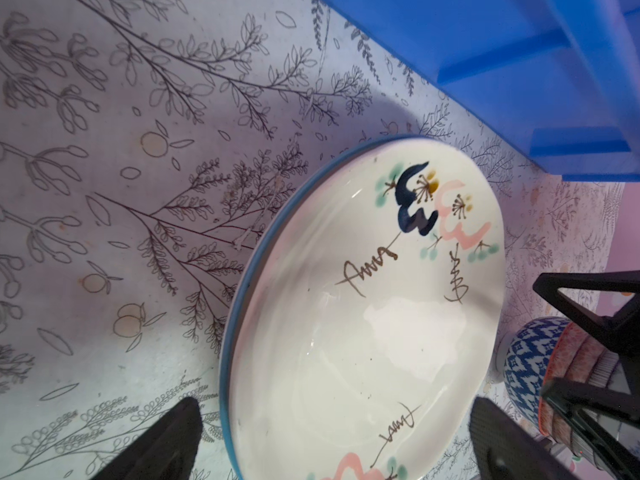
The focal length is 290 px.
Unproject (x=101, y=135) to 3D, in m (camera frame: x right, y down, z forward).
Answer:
(-0.079, -0.035, 0.110)

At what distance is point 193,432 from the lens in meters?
0.092

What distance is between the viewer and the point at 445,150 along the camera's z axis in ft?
0.470

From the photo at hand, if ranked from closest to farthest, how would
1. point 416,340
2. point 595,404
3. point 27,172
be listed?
point 27,172
point 595,404
point 416,340

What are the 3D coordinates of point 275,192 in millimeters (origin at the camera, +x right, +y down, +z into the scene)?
(-22, -22, 148)

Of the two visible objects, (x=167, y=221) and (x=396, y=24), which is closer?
(x=167, y=221)

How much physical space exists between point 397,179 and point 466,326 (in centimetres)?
13.2

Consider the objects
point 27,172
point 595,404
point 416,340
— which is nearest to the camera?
point 27,172

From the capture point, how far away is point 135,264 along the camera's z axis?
121 millimetres

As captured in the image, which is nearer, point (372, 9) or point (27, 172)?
point (27, 172)

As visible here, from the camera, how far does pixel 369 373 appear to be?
0.541 ft

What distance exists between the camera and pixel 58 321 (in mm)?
110

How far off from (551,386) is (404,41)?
19.2 cm

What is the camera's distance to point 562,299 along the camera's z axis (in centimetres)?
20.3

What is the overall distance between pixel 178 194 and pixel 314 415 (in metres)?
0.118

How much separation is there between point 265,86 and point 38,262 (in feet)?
0.359

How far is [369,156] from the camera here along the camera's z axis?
0.393ft

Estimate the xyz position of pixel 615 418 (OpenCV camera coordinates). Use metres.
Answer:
(0.139, 0.078, 0.123)

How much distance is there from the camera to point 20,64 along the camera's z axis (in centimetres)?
9.8

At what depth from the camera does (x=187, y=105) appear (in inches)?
4.86

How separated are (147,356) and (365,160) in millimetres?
121

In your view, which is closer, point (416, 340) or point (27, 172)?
point (27, 172)

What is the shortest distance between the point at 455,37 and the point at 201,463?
0.788 feet
